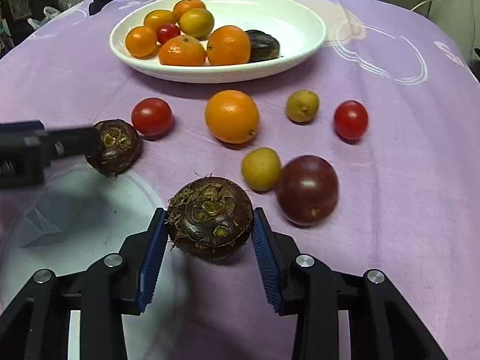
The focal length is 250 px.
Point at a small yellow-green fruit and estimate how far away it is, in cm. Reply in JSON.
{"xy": [260, 165], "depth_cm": 14.5}
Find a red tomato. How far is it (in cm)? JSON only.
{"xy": [351, 115], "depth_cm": 16.1}
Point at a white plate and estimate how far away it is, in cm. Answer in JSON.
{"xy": [298, 29], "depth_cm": 26.7}
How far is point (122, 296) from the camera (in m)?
0.06
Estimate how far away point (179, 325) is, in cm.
10.8
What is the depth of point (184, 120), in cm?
19.9
